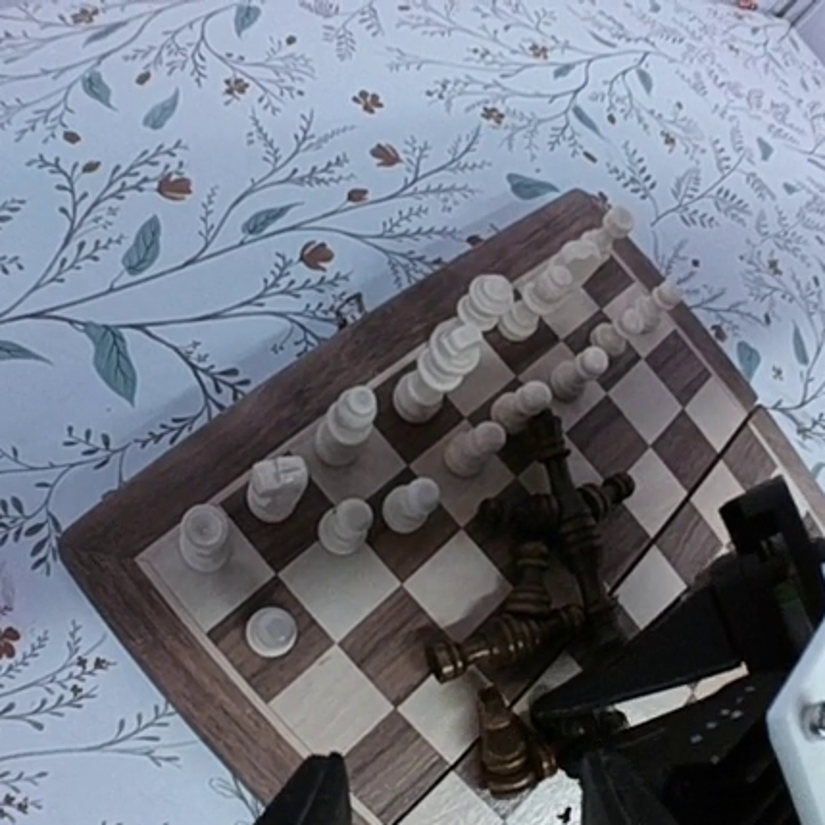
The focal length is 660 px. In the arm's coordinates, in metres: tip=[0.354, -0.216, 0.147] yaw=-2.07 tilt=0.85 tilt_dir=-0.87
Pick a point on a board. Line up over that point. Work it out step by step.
Board: pixel (672, 418)
Going straight down, the gripper lands at: (329, 723)
Error right in the image ≈ 0.147 m
Error up in the image ≈ 0.127 m
Image right, in the arm's axes = (cos(yaw), sin(yaw)) = (cos(-2.07), sin(-2.07)) = (-0.479, -0.878)
Image up, in the arm's axes = (-sin(yaw), cos(yaw)) = (0.878, -0.479)
Move = error right * image right + error up * image up = 0.147 * (-0.479, -0.878) + 0.127 * (0.878, -0.479) = (0.041, -0.190) m
Target = tip + move = (0.354, -0.216) + (0.041, -0.190) = (0.395, -0.406) m
Length of the move = sqrt(0.041^2 + (-0.190)^2) = 0.194 m
Lined up before moving (within 0.02 m)? 0.194 >= 0.02, so no
